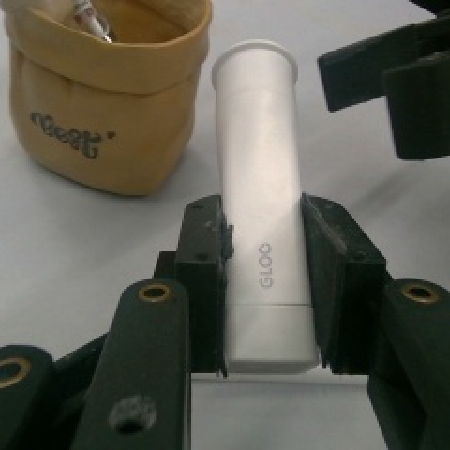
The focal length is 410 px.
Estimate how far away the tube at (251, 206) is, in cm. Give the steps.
Real size: about 1.7 cm
Opposite edges: (223, 208), (300, 205)
Size in the image = sqrt((300 - 223)^2 + (208 - 205)^2) = 77 px
Depth = focal length * real size / size in the image = 410 * 1.7 / 77 = 9.1 cm
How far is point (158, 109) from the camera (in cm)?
15.8
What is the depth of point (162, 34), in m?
0.190
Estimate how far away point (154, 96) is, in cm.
15.3
